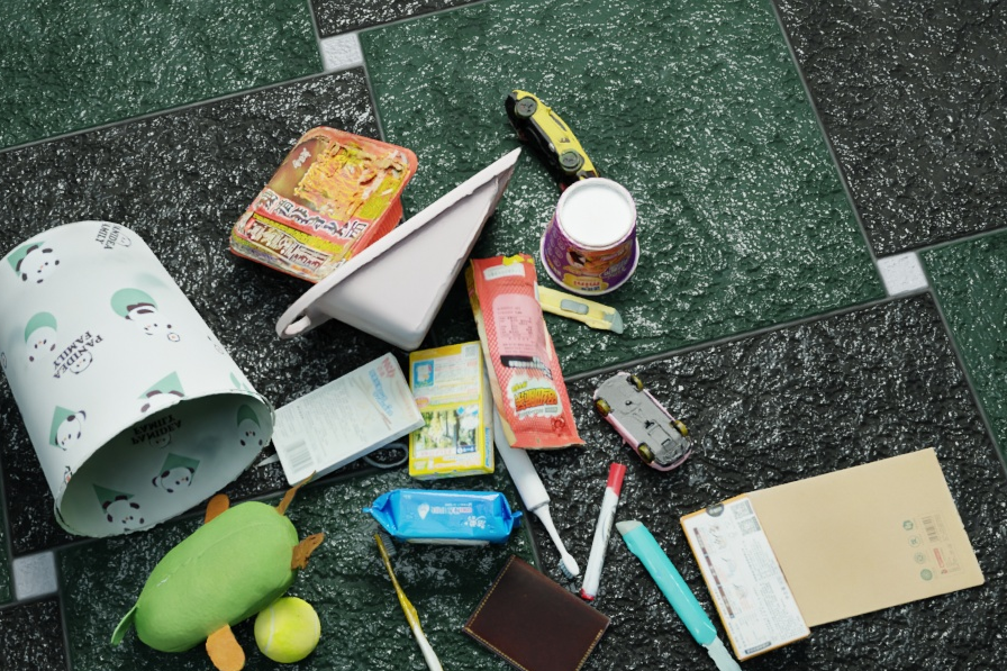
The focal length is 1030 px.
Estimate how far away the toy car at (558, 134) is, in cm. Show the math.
Edge pixels: (513, 90), (584, 179)
Actual size across the line of sight: about 13.0 cm
Size in pixels = sqrt((584 - 513)^2 + (179 - 90)^2) = 114 px
Distance = focal length * actual size / size in pixels = 1030 * 13.0 / 114 = 117.5 cm
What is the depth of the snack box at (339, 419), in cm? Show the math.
Edge pixels: (276, 454), (410, 389)
Actual size across the line of sight: about 15.7 cm
Size in pixels = sqrt((410 - 276)^2 + (454 - 389)^2) = 149 px
Distance = focal length * actual size / size in pixels = 1030 * 15.7 / 149 = 108.5 cm
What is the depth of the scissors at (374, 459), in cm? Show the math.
Edge pixels: (255, 466), (408, 452)
Actual size across the line of sight: about 16.8 cm
Size in pixels = sqrt((408 - 255)^2 + (466 - 452)^2) = 154 px
Distance = focal length * actual size / size in pixels = 1030 * 16.8 / 154 = 112.4 cm
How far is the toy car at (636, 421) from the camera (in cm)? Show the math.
Edge pixels: (606, 379), (682, 463)
Actual size across the line of sight: about 12.0 cm
Size in pixels = sqrt((682 - 606)^2 + (463 - 379)^2) = 113 px
Distance = focal length * actual size / size in pixels = 1030 * 12.0 / 113 = 109.4 cm
